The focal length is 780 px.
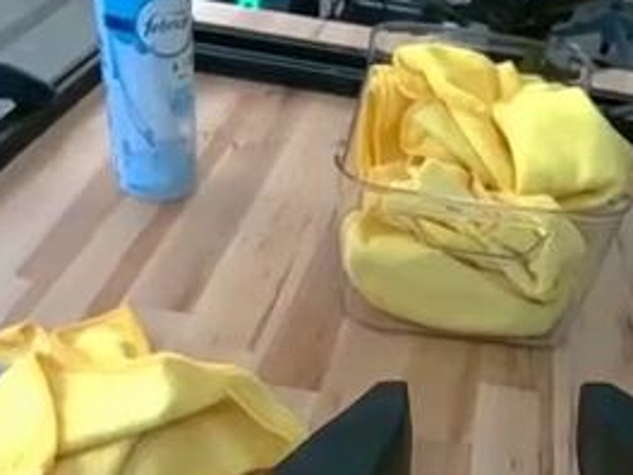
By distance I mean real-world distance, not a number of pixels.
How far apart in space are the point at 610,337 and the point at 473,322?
9.9 centimetres

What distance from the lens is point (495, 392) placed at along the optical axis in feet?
1.433

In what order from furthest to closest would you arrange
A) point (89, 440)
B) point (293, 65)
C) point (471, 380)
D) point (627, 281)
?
point (293, 65) → point (627, 281) → point (471, 380) → point (89, 440)

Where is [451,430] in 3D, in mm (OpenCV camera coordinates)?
(74, 105, 412)

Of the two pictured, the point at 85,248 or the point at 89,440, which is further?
the point at 85,248

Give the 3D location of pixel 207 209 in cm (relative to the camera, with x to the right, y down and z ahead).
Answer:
(-7.6, -1.9, 57.9)

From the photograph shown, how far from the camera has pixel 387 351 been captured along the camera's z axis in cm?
46.3

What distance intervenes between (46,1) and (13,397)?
3.428 meters

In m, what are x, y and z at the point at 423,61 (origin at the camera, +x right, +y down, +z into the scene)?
(0.076, -0.122, 0.544)

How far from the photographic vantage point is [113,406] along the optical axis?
381 millimetres

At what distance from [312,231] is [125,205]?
13.4cm

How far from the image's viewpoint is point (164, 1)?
1.660 ft

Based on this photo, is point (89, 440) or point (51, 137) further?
point (51, 137)

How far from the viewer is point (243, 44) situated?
2.642ft

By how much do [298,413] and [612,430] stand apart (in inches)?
13.67

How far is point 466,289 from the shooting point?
44.5 cm

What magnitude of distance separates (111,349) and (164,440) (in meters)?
0.088

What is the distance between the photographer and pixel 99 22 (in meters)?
0.521

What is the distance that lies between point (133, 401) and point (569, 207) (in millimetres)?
259

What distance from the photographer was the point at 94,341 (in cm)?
45.2

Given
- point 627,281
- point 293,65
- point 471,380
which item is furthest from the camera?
point 293,65

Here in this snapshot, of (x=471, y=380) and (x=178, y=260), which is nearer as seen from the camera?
(x=471, y=380)

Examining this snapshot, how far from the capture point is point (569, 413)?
0.423 metres
